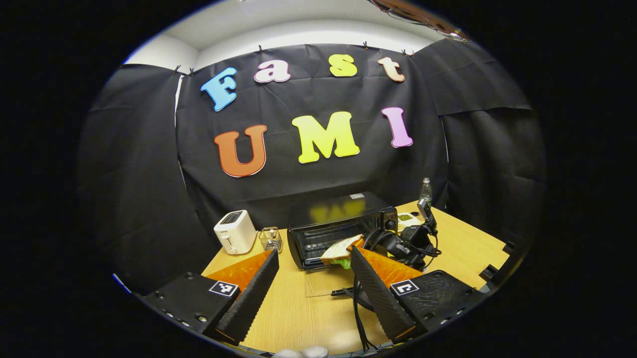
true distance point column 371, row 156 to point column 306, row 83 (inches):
26.0
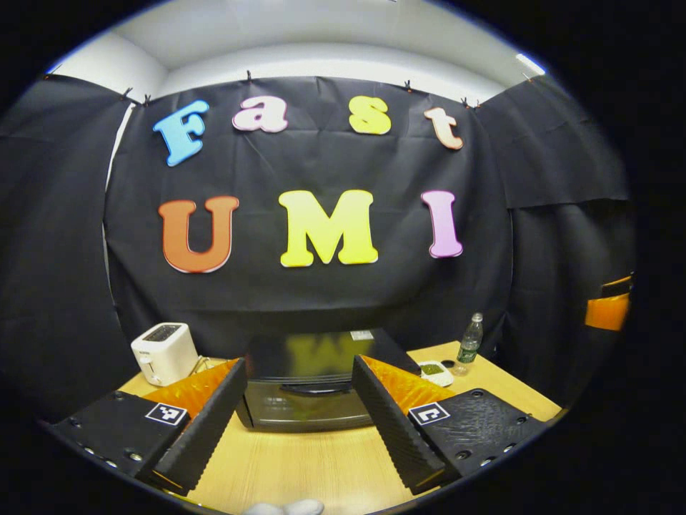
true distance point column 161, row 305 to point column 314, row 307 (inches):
23.4
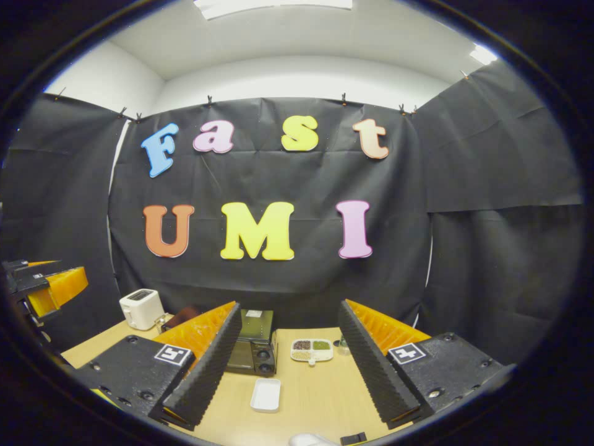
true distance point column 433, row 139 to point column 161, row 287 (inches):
66.1
